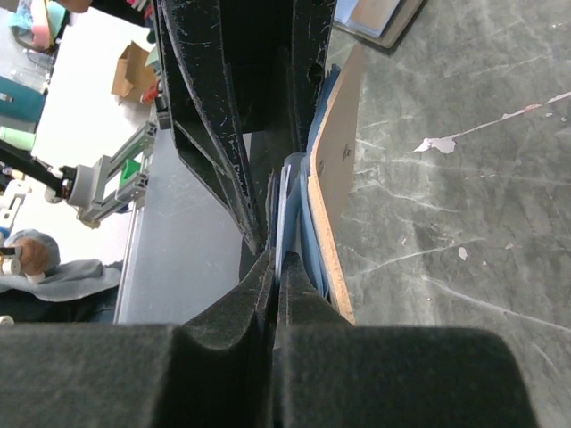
Operator: the depth at pixel x=228, y=327? Tell me briefly.
Robot: I'd estimate 0.076 m.
Operator: Work out how far pixel x=545, y=244 is from pixel x=132, y=155. Tell me briefly.
Robot: My estimate is 0.891 m.
Operator: What's the range from the camera to pixel x=228, y=49? Tell me briefly.
Robot: I'd say 0.184 m.
Operator: Which one is farther, camera-wise: pixel x=268, y=251 or pixel x=132, y=155? Tell me briefly.
Robot: The more distant is pixel x=132, y=155.
Operator: the depth at pixel x=545, y=244? Tell me briefly.
Robot: 0.210 m from the camera.
